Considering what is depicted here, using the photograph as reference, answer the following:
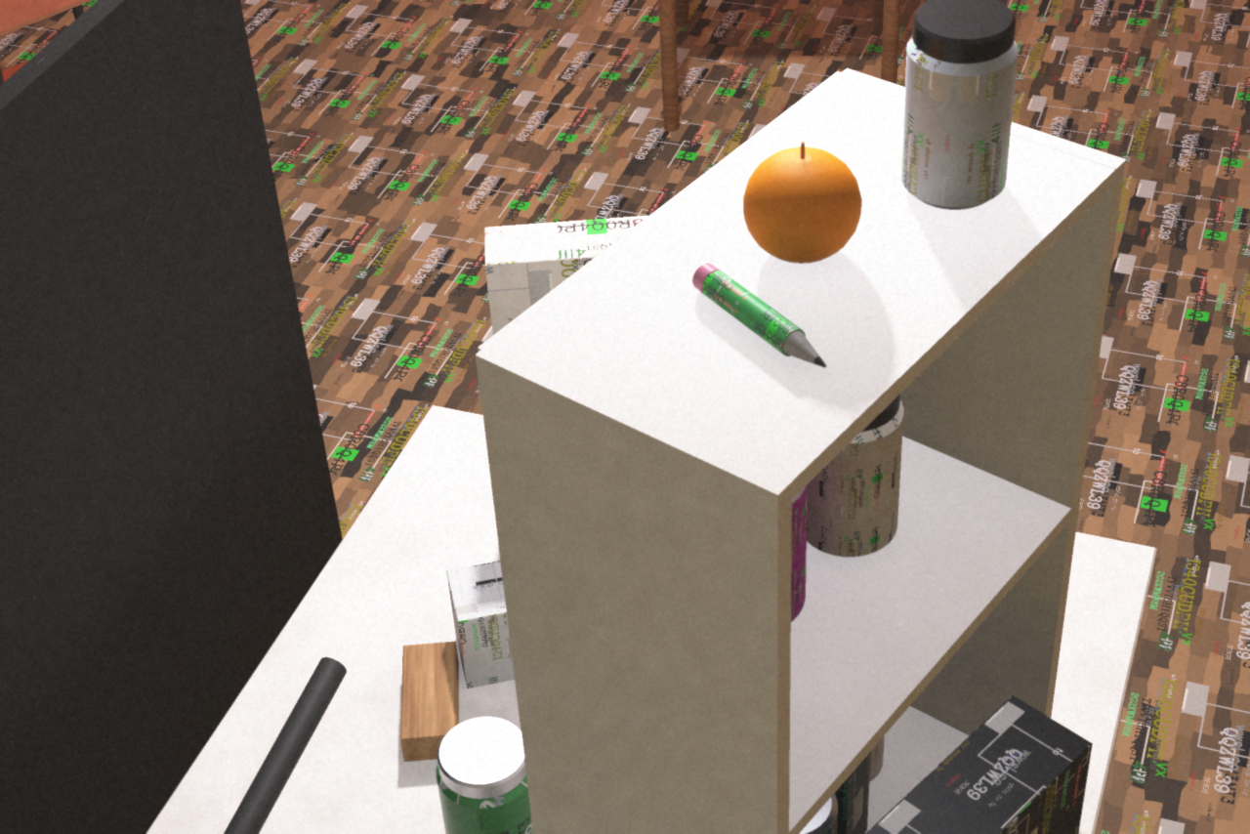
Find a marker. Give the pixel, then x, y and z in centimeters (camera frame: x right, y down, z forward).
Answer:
(754, 313), at (6.8, -5.4, 104.1)

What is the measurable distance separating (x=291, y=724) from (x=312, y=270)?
6.165ft

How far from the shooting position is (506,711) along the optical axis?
62.43 inches

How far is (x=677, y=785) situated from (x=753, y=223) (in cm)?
33.2

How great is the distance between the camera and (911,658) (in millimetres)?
1229

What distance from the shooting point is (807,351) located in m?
1.019

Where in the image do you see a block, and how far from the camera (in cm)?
(428,697), 156.5 cm

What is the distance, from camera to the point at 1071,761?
1262 mm

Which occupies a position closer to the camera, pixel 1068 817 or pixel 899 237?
pixel 899 237

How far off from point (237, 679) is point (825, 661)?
84.7 cm

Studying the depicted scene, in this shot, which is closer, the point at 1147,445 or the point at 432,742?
the point at 432,742

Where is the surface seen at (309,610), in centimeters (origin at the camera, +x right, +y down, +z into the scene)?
(-26.9, 16.5, 168.4)

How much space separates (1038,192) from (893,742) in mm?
541

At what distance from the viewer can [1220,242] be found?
3173mm

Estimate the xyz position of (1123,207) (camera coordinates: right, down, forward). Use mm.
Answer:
(821, -345, 3262)

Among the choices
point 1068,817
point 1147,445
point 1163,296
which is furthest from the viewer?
point 1163,296

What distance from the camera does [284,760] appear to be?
1417 mm

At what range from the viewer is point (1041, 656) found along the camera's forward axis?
142.6 cm

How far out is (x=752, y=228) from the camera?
3.543ft
